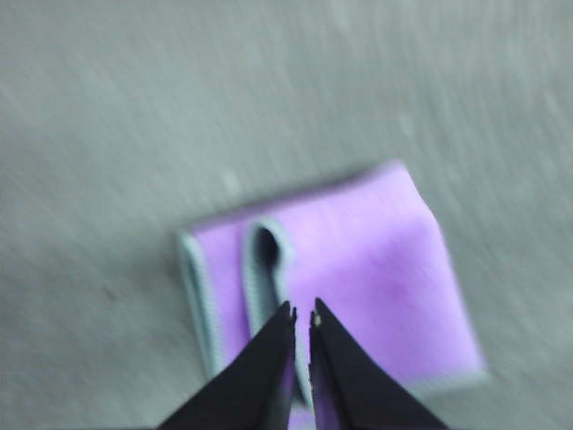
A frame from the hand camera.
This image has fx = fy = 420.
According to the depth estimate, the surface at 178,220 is 23 centimetres from the camera.
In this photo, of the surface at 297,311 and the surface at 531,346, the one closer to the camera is the surface at 297,311.
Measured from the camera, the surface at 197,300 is 21 centimetres away.
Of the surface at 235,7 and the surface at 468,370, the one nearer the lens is the surface at 468,370.
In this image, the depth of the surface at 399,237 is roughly 22 centimetres.
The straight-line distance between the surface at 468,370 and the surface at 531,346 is 8 centimetres.
